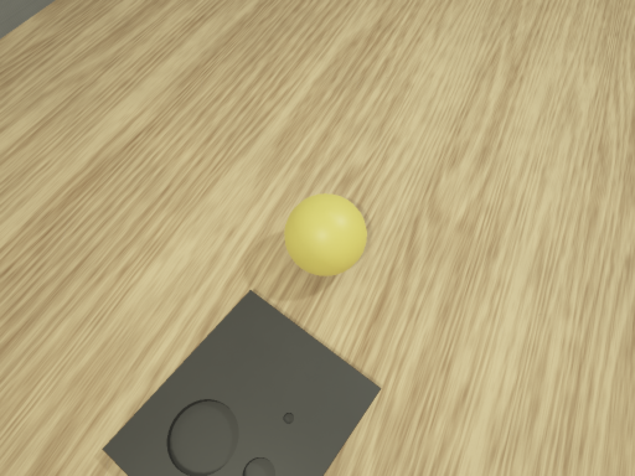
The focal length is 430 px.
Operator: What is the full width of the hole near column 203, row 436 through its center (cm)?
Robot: Around 3.9 centimeters
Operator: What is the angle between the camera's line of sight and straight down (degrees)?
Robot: Around 31 degrees
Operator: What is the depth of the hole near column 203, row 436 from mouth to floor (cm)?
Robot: Around 0.6 centimeters
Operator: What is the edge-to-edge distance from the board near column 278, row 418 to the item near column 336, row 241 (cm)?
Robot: Around 3.1 centimeters
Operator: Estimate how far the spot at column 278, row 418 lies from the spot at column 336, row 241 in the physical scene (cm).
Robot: Around 10.7 centimeters
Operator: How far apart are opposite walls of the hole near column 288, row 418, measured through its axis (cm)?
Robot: Around 0.6 centimeters
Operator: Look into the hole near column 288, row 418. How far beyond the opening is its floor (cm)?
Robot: Around 0.4 centimeters
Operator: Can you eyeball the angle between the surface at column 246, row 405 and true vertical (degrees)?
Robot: Around 90 degrees
